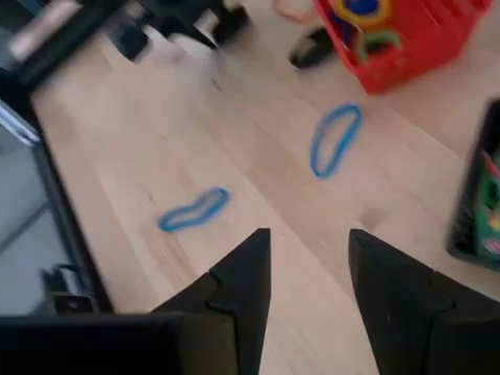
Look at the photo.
end effector tip to the red basket seen at [433, 36] distance (millimeters): 228
